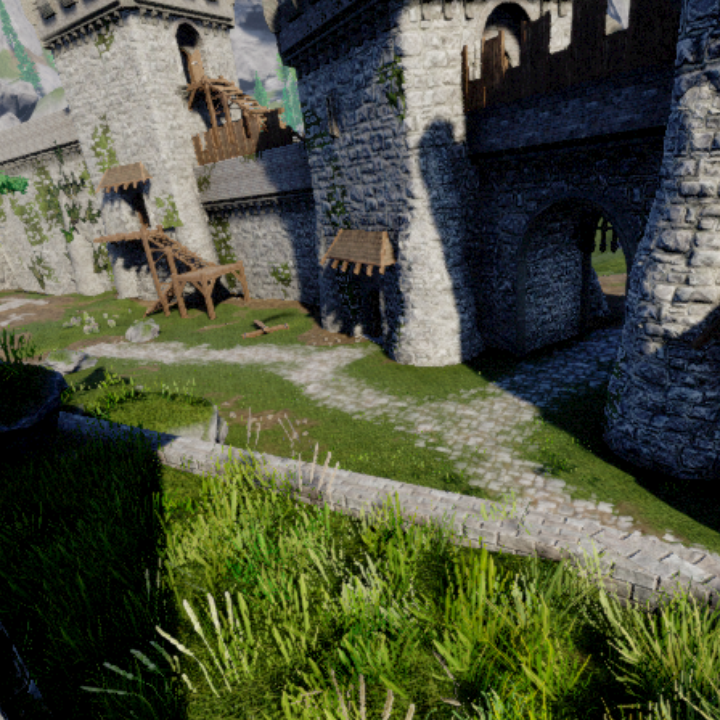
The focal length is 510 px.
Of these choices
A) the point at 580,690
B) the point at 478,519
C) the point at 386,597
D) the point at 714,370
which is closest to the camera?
the point at 580,690

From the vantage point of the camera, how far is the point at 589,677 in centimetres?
335

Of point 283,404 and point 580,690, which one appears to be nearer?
point 580,690

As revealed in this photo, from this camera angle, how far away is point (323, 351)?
1090 inches

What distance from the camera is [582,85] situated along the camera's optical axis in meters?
17.6

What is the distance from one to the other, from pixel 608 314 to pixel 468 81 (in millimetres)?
13615

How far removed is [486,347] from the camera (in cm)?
2499

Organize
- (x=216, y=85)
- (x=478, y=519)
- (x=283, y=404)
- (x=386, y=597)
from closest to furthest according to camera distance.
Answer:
(x=386, y=597) < (x=478, y=519) < (x=283, y=404) < (x=216, y=85)

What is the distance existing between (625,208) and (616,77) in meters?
3.80

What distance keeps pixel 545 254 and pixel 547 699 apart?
21499mm

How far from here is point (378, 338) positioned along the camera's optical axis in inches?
1125

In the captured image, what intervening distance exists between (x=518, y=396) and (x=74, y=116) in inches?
1658

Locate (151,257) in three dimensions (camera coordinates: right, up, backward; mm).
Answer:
(-16559, 7917, -40899)

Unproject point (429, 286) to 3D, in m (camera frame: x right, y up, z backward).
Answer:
(2.95, 3.04, -22.64)

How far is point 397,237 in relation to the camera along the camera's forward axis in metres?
23.5

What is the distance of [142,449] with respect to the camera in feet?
24.6

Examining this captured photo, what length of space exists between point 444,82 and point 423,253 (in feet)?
20.9

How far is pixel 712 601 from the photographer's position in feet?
14.1

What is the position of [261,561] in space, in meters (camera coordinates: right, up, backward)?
(-0.95, -1.94, -4.72)

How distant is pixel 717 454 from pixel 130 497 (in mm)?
13821

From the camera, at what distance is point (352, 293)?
1125 inches

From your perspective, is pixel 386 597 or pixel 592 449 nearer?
pixel 386 597

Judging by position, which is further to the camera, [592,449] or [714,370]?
[592,449]
